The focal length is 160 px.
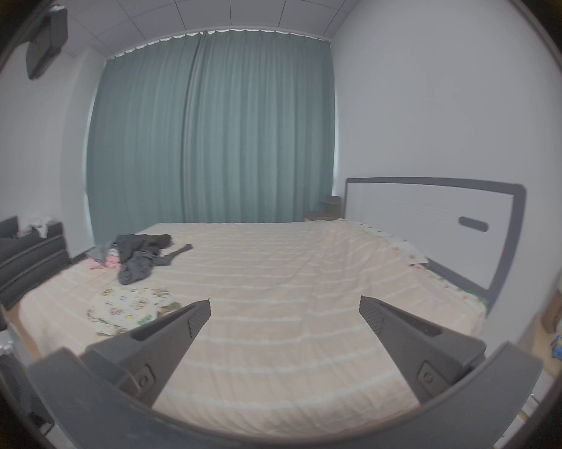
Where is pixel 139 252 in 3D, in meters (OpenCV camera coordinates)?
(-0.675, 0.134, 0.605)

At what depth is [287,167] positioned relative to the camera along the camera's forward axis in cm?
175.7

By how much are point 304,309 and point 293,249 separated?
1.567ft

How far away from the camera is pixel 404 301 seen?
43.2cm

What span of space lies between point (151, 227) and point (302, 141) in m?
1.84

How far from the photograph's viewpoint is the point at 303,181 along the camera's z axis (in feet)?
6.15

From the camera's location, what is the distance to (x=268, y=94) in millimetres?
1505

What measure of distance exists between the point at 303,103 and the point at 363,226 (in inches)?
61.89

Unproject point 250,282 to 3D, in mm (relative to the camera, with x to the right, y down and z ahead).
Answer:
(-119, 223, 591)

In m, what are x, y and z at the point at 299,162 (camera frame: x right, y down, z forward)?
(0.216, -0.721, 1.783)

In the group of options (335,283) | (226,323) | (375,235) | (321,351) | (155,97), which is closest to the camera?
(321,351)

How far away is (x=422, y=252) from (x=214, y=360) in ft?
3.42

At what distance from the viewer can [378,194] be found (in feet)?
3.60

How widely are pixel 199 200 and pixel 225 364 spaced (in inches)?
67.47

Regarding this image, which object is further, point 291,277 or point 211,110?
point 211,110

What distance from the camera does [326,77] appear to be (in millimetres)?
1541

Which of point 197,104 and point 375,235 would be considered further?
point 197,104

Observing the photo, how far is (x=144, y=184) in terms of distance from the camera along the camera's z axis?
1.50m

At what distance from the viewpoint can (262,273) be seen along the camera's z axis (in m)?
0.66

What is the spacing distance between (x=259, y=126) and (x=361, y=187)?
1.24 metres

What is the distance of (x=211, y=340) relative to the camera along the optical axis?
327mm

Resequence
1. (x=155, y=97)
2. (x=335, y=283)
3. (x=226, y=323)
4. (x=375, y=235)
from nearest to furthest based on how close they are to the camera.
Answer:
(x=226, y=323)
(x=335, y=283)
(x=375, y=235)
(x=155, y=97)

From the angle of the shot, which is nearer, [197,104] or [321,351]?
[321,351]
